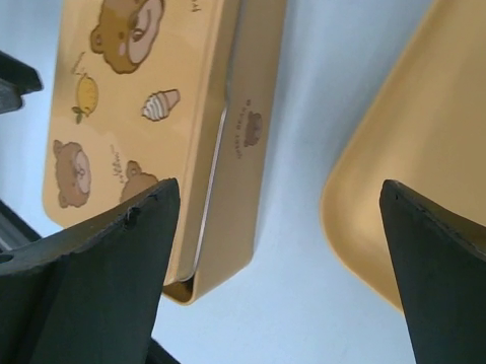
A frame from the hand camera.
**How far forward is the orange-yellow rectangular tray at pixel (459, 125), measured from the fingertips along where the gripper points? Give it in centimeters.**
3.4

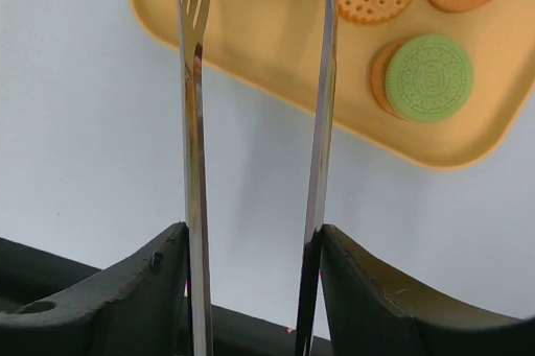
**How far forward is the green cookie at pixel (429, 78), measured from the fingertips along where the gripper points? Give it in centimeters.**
9.1

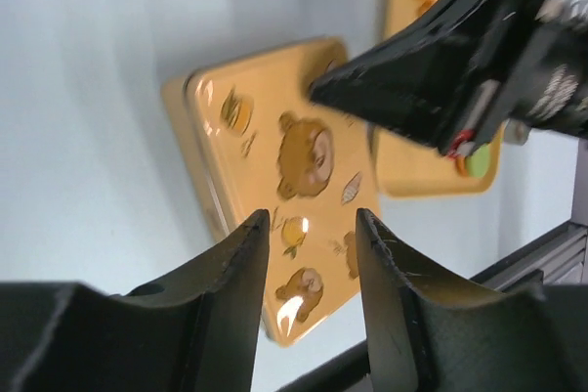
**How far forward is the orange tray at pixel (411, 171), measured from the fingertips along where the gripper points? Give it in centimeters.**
16.8

